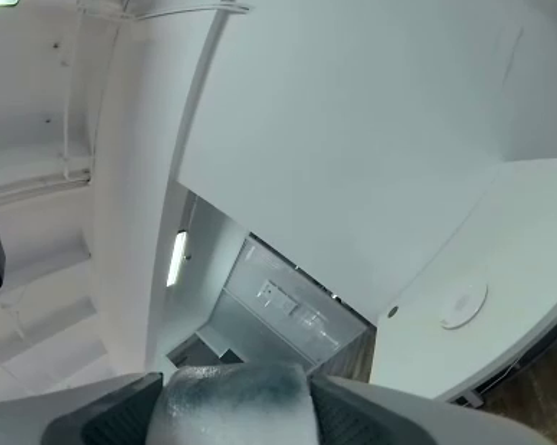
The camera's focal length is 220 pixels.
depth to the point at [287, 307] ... 3772 millimeters
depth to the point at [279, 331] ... 3969 millimeters
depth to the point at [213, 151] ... 1196 millimeters
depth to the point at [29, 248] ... 1525 millimeters
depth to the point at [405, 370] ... 480 millimeters
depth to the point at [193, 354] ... 4201 millimeters
